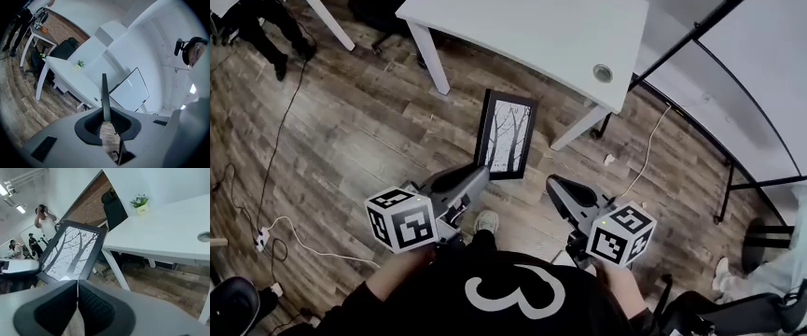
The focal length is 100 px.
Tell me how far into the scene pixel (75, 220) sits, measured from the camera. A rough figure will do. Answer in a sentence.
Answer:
From the lens, pixel (75, 220) is about 3217 mm away.
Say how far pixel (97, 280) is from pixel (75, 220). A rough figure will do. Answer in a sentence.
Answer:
Pixel (97, 280) and pixel (75, 220) sit about 2386 mm from each other.
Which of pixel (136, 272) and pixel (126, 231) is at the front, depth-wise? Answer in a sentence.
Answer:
Of pixel (136, 272) and pixel (126, 231), the camera is closer to pixel (126, 231).
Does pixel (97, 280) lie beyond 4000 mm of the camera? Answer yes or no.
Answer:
No
